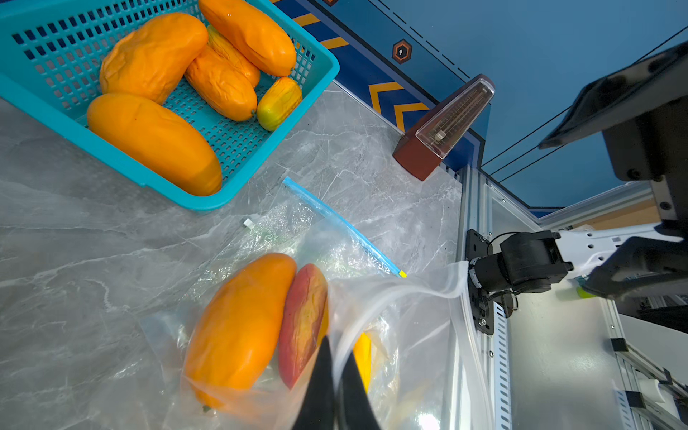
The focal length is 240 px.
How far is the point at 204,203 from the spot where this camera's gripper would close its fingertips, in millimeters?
188

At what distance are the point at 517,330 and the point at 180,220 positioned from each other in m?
0.638

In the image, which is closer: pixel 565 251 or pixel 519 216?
pixel 565 251

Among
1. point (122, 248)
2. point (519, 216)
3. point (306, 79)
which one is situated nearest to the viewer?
point (122, 248)

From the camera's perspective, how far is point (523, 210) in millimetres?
707

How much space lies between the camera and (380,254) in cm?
42.1

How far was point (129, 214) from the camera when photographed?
288 mm

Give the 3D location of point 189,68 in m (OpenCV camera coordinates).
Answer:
(-0.215, -0.194, 0.352)

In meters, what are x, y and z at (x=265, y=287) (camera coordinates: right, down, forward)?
(-0.074, 0.075, 0.251)

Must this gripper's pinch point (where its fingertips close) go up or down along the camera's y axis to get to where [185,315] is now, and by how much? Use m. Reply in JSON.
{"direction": "down", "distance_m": 0.060}

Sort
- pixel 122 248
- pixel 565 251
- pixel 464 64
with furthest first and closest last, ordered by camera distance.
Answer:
1. pixel 464 64
2. pixel 565 251
3. pixel 122 248

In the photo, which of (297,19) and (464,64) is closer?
(464,64)

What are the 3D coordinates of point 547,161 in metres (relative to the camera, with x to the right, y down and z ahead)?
(0.529, -0.115, 0.604)

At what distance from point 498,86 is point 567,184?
326 millimetres

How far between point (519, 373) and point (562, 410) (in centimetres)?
11.1

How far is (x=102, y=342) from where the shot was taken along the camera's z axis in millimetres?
236

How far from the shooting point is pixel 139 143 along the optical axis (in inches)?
10.50

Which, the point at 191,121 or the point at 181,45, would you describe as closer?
the point at 181,45

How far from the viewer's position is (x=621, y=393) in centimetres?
55.5

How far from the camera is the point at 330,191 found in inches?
16.97

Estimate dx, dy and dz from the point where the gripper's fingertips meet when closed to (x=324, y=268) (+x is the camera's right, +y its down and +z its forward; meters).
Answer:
(-0.019, 0.032, 0.270)

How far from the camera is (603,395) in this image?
526 millimetres

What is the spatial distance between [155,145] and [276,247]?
7.24 inches

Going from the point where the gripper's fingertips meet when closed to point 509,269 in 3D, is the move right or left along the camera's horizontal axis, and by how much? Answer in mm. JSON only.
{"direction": "right", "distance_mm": 291}

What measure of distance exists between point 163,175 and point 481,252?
592 mm

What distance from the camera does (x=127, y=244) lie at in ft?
0.903

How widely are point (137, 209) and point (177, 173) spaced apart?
0.220 ft
